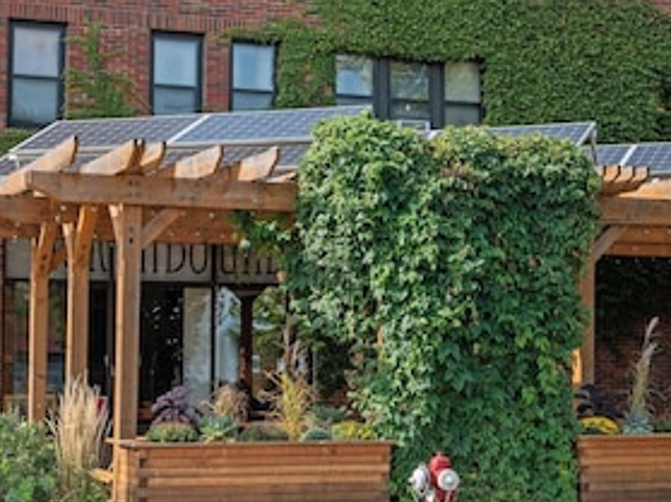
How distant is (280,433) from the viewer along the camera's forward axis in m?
14.1

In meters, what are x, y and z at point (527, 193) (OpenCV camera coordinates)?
(1.86, -0.56, 14.43)

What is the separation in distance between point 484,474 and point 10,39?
35.1 feet

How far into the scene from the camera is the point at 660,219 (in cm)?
1553

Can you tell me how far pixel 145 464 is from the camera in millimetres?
13257

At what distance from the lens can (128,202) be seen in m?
14.0

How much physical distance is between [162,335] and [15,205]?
5.94m

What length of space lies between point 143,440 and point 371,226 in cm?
282

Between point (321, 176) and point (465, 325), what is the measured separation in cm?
197

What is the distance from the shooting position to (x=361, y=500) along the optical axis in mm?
13859

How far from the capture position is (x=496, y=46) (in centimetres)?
2366

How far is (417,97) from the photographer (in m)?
23.6

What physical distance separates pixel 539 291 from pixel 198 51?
953 centimetres

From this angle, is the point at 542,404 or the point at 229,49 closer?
the point at 542,404

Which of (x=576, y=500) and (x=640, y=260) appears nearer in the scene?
(x=576, y=500)

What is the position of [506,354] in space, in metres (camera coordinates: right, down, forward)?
(1.62, 0.99, 14.26)

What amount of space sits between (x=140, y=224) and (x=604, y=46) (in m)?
12.0

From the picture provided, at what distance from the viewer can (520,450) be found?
1424 cm

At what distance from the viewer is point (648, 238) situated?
1770cm

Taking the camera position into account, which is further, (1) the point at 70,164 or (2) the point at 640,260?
(2) the point at 640,260

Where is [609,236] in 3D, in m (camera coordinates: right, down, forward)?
(2.84, -0.15, 15.40)
